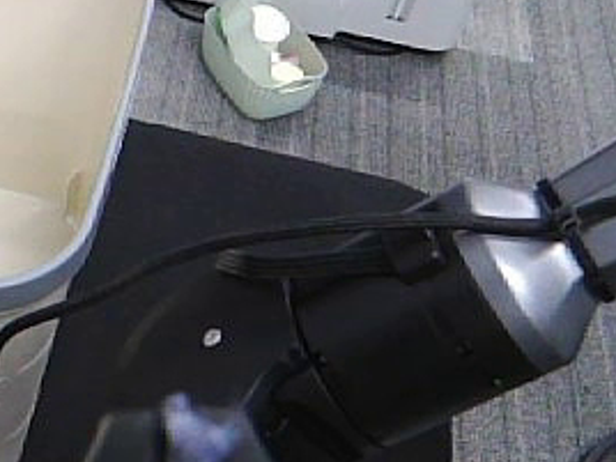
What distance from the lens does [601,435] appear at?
163.2 centimetres

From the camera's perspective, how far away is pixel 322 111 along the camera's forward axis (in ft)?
6.365

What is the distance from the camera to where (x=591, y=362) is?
1714 mm

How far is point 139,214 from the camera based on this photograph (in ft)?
2.396

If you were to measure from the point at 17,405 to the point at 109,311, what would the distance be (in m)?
0.158

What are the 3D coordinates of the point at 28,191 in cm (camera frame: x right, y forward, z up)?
(-17.9, 71.5, 2.5)

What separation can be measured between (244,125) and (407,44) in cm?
37.0

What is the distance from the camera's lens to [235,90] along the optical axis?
1.870m

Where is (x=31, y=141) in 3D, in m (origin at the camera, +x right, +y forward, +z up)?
(-0.170, 0.684, 0.055)

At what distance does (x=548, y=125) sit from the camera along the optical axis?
2.057m

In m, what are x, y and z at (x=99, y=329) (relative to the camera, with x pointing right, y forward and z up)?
(-0.123, 0.665, -0.059)

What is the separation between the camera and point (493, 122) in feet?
6.644

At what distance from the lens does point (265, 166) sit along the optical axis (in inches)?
31.04

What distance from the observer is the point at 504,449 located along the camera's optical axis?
157.8 cm

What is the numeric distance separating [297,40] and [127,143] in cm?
112.8
